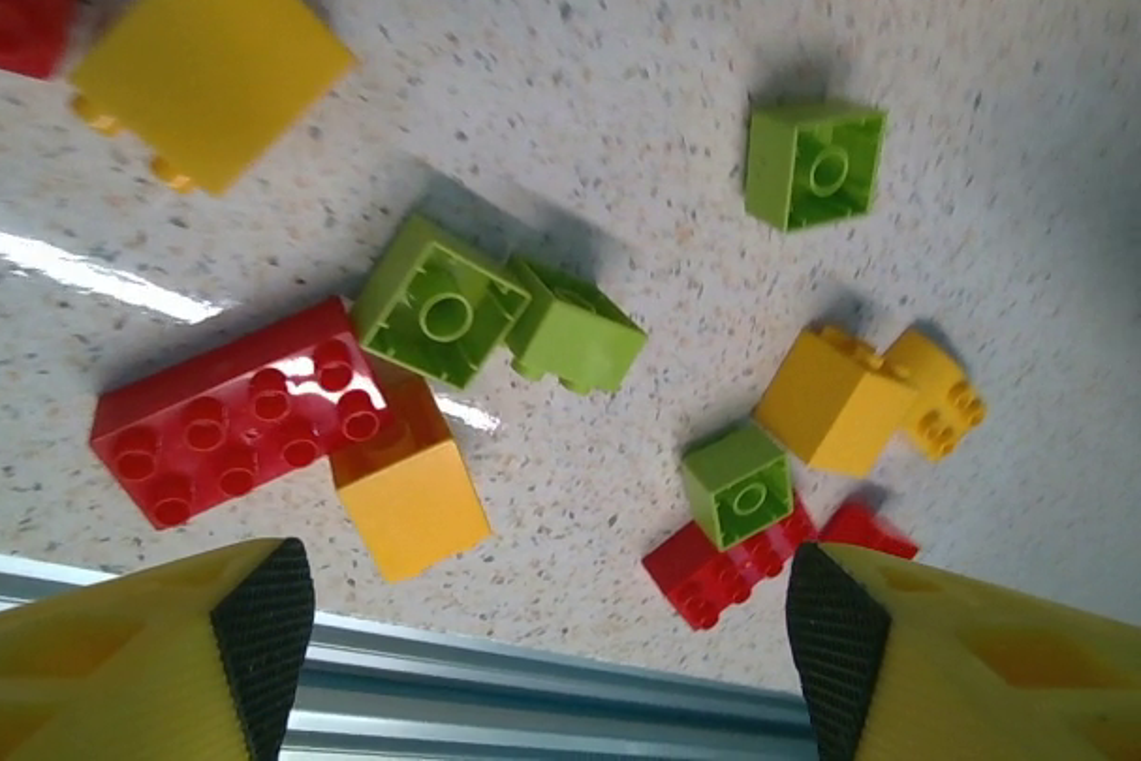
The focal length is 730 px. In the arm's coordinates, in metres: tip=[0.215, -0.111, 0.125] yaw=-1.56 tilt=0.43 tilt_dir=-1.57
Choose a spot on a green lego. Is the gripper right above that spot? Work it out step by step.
Green lego: at (812, 151)
Where the gripper would land: (379, 277)
Error right in the image ≈ 0.121 m
Error up in the image ≈ 0.019 m
Image right, in the arm's axes = (cos(yaw), sin(yaw)) = (cos(-1.56), sin(-1.56)) = (0.011, -1.000)
Image up, in the arm's axes = (-sin(yaw), cos(yaw)) = (1.000, 0.011)
Move = error right × image right + error up × image up = 0.121 × (0.011, -1.000) + 0.019 × (1.000, 0.011) = (0.020, -0.121) m
Goal = tip + move = (0.215, -0.111) + (0.020, -0.121) = (0.235, -0.232) m
Length of the move = √(0.020² + (-0.121)²) = 0.123 m
Lined up (within 0.02 m)? 0.123 ≥ 0.02, so no
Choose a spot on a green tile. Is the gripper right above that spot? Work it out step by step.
Green tile: at (734, 474)
Where the gripper would land: (379, 277)
Error right in the image ≈ 0.110 m
Error up in the image ≈ -0.091 m
Image right, in the arm's axes = (cos(yaw), sin(yaw)) = (cos(-1.56), sin(-1.56)) = (0.011, -1.000)
Image up, in the arm's axes = (-sin(yaw), cos(yaw)) = (1.000, 0.011)
Move = error right × image right + error up × image up = 0.110 × (0.011, -1.000) + (-0.091) × (1.000, 0.011) = (-0.090, -0.111) m
Goal = tip + move = (0.215, -0.111) + (-0.090, -0.111) = (0.125, -0.222) m
Length of the move = √((-0.090)² + (-0.111)²) = 0.143 m
Lined up (within 0.02 m)? 0.143 ≥ 0.02, so no
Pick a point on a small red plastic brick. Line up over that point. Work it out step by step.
Small red plastic brick: at (249, 412)
Where the gripper would land: (379, 277)
Error right in the image ≈ -0.034 m
Error up in the image ≈ -0.028 m
Image right, in the arm's axes = (cos(yaw), sin(yaw)) = (cos(-1.56), sin(-1.56)) = (0.011, -1.000)
Image up, in the arm's axes = (-sin(yaw), cos(yaw)) = (1.000, 0.011)
Move = error right × image right + error up × image up = -0.034 × (0.011, -1.000) + (-0.028) × (1.000, 0.011) = (-0.028, 0.034) m
Goal = tip + move = (0.215, -0.111) + (-0.028, 0.034) = (0.187, -0.077) m
Length of the move = √((-0.028)² + 0.034²) = 0.044 m
Lined up already (within 0.02 m)? 0.044 ≥ 0.02, so no
